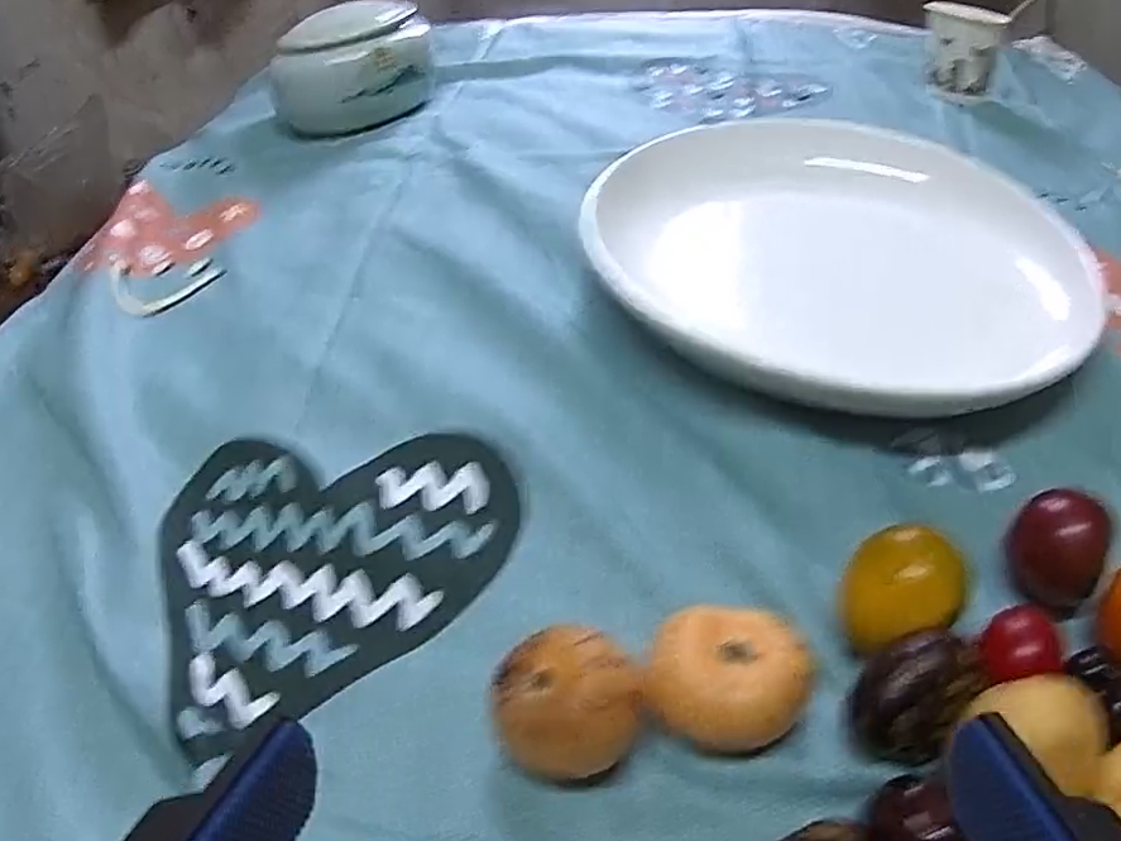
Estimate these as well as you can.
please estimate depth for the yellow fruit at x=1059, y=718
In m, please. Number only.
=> 0.167
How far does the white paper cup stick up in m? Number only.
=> 0.079
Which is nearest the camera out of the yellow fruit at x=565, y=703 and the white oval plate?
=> yellow fruit
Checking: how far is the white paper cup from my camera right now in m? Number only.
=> 0.517
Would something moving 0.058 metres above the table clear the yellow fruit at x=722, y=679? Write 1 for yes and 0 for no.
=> 1
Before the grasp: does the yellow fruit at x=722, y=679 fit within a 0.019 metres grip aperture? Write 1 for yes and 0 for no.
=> 0
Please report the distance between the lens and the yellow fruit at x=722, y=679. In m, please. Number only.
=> 0.194
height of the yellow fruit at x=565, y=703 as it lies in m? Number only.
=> 0.031
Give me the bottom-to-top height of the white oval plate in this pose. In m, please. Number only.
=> 0.033
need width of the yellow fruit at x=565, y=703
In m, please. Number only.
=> 0.039
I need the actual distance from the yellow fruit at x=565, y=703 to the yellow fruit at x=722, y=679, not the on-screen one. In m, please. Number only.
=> 0.040
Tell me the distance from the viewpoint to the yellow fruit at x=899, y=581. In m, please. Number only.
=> 0.208
